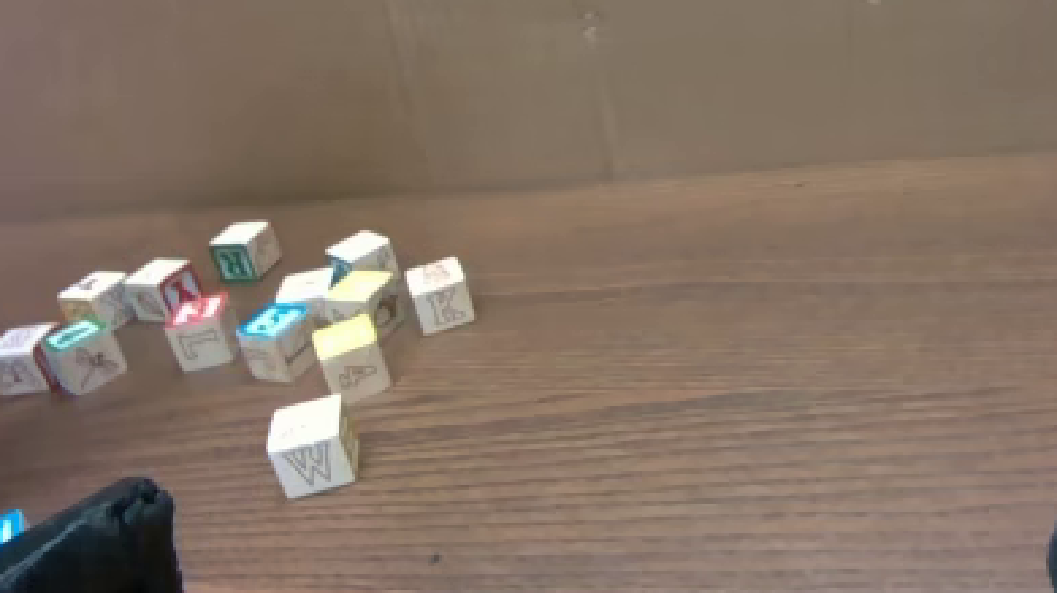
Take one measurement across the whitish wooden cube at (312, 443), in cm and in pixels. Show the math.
Real span ≈ 3.9 cm
Endpoints: (302, 403), (323, 487)
Span in pixels = √((323 - 302)² + (487 - 403)²) = 87 px
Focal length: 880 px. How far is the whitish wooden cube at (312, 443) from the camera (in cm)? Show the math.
Distance from the camera = focal length · real span / span in pixels = 880 · 3.9 / 87 = 39.4 cm
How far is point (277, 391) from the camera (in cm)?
47.1
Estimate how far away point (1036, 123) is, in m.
0.584
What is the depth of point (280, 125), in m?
0.704
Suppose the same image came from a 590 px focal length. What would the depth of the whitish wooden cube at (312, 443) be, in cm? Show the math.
Distance from the camera = focal length · real span / span in pixels = 590 · 3.9 / 87 = 26.4 cm
